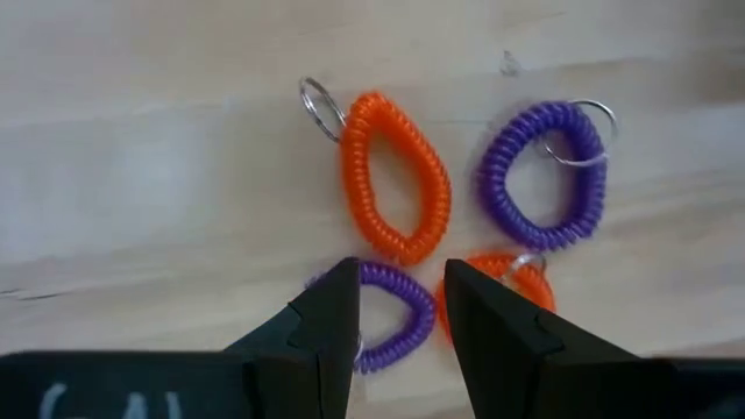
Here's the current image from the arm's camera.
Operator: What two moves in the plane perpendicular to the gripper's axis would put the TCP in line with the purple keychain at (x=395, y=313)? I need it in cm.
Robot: left by 0.2 cm and down by 4.1 cm
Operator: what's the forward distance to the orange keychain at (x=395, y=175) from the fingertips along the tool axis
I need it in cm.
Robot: 4.5 cm
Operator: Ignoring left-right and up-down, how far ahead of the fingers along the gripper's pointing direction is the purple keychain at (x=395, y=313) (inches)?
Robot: 1.7 in
